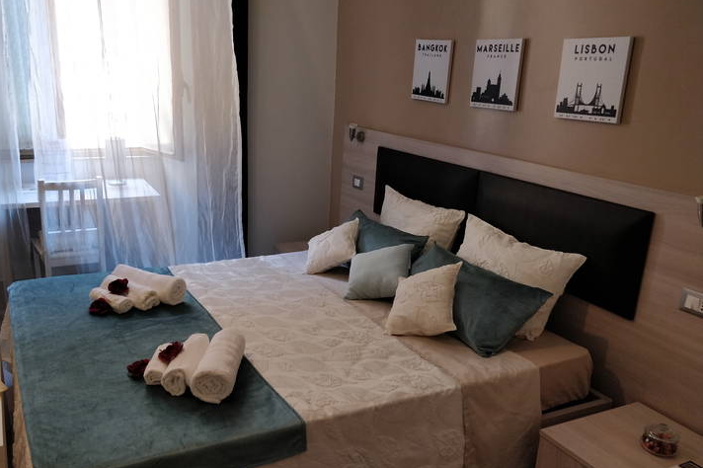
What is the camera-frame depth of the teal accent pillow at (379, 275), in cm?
252.2
